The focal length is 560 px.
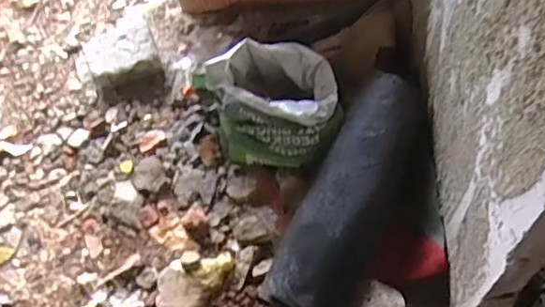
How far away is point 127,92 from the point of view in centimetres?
157.7

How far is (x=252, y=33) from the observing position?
4.996ft

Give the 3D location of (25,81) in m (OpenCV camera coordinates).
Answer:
(-0.744, -0.218, 1.680)

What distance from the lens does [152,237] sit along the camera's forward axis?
1401mm

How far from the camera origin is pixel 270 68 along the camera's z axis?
52.67 inches

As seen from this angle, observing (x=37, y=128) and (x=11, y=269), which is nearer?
(x=11, y=269)

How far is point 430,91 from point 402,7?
0.869 feet

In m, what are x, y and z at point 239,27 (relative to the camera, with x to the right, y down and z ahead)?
(-0.087, -0.335, 1.485)

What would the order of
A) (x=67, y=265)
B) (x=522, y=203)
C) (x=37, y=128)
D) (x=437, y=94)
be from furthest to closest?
1. (x=37, y=128)
2. (x=67, y=265)
3. (x=437, y=94)
4. (x=522, y=203)

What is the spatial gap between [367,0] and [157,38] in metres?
0.631

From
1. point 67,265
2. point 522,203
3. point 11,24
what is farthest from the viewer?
point 11,24

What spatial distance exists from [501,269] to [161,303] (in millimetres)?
768

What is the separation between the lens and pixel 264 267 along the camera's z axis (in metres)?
1.365

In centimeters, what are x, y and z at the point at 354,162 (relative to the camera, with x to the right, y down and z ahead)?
(18.4, 2.1, 125.9)

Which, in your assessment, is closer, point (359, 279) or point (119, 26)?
point (359, 279)

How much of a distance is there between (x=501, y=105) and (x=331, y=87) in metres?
0.539

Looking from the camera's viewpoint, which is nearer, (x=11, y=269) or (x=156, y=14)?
(x=11, y=269)

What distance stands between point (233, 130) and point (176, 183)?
226 mm

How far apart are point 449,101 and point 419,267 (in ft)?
1.270

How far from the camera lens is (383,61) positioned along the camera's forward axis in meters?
1.446

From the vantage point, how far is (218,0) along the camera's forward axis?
151.7 centimetres

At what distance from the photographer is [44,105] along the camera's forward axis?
1625 millimetres

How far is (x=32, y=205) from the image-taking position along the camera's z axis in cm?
147.1
